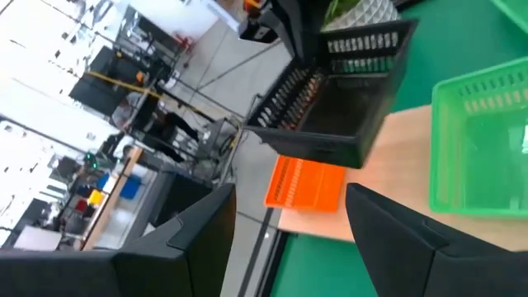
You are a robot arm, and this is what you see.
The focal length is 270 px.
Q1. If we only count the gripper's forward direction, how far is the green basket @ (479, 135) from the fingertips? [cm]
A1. ~18.7 cm

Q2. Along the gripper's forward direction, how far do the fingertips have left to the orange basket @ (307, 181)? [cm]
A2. ~32.2 cm

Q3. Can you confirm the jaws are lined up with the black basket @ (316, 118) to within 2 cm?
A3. no

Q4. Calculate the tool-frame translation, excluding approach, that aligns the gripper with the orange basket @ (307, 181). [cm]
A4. right by 6.0 cm and down by 15.2 cm

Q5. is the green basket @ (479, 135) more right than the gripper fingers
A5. yes

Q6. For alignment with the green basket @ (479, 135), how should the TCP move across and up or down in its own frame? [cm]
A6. right by 22.8 cm and down by 2.9 cm

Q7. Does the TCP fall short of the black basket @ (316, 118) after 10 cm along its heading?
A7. yes

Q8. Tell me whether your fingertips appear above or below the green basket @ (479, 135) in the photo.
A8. below

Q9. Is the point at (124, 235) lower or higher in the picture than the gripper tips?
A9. lower

